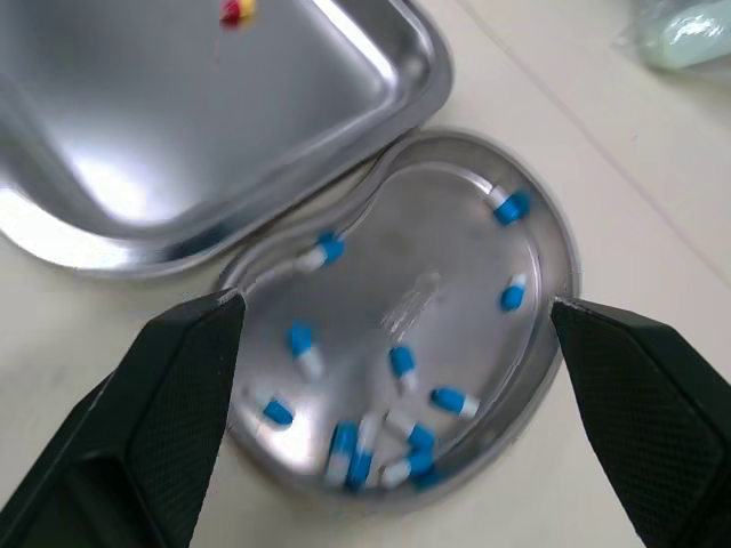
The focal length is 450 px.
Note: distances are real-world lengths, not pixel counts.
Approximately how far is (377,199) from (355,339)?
0.07 meters

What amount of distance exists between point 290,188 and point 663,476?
145mm

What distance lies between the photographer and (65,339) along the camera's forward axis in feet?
0.51

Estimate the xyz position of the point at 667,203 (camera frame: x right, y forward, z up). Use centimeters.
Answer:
(19.5, 28.4, 4.8)

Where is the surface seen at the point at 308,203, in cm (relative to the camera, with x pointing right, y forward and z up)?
(-2.4, 19.1, 3.2)

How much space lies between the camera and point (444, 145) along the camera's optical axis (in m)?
0.22

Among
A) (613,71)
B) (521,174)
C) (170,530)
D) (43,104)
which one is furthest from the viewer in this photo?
(613,71)

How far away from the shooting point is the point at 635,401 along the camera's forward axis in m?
0.07

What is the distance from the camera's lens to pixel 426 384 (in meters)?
0.19

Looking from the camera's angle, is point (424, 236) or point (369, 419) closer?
point (369, 419)

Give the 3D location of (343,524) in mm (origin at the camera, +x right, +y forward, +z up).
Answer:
(-8, 158, -88)

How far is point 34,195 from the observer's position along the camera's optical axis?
0.503 feet

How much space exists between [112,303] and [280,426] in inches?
3.00

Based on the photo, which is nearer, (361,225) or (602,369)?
(602,369)

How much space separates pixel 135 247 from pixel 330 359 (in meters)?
0.08

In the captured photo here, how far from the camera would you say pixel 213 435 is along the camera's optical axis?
0.08m

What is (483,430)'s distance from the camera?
6.94 inches

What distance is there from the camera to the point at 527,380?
0.616ft

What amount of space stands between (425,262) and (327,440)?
9.2cm

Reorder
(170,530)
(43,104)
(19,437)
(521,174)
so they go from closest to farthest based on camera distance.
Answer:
(170,530), (19,437), (43,104), (521,174)

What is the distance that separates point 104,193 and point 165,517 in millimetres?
151

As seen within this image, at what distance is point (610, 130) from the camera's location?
0.958 feet

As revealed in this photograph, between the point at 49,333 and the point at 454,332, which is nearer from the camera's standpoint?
the point at 49,333
